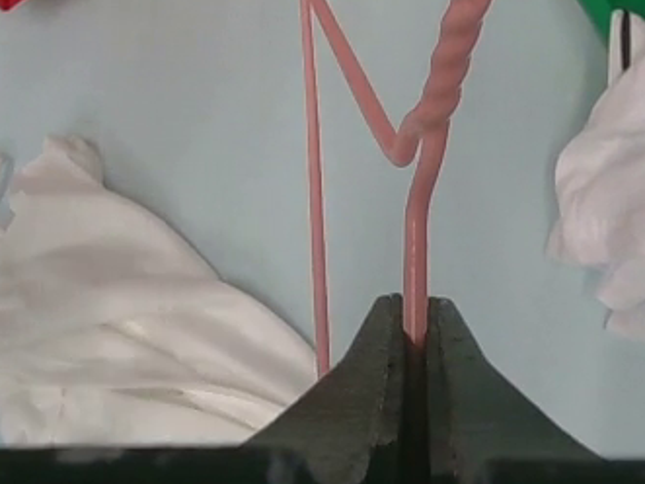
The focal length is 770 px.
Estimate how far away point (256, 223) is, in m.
0.472
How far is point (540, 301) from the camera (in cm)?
42.9
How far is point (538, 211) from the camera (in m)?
0.443
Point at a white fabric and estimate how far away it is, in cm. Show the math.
Position in the image: (100, 332)
Opposite edges: (4, 435), (181, 240)
Size in the image = √((181 − 4)² + (435 − 240)²) = 263 px
True size ≈ 15.8 cm
Depth = focal length × true size ÷ size in the image = 770 × 15.8 ÷ 263 = 46.3 cm
